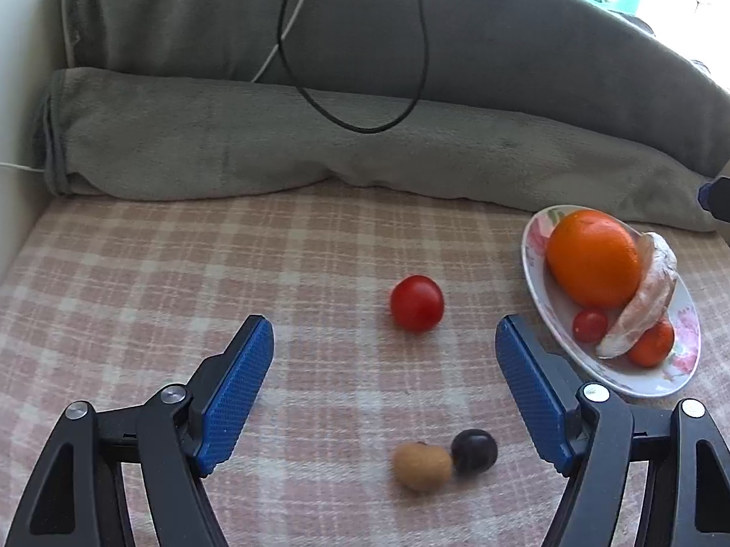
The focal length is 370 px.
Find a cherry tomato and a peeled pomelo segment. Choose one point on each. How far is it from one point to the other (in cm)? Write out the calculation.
Cherry tomato: at (416, 301), depth ≈ 20.2 cm
Peeled pomelo segment: at (657, 258), depth ≈ 20.2 cm
Difference in the image plane ≈ 17.4 cm
Depth difference = 20.2 − 20.2 = 0.0 cm
Total distance = √(difference in the image plane² + depth difference²) = √(17.4² + 0.0²) = 17.4 cm
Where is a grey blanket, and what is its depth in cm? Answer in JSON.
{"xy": [145, 138], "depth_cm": 23.5}
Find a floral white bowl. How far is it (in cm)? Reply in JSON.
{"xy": [664, 379], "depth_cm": 17.7}
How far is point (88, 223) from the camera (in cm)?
21.3
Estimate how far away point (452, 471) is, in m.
0.15
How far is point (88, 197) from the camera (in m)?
0.23
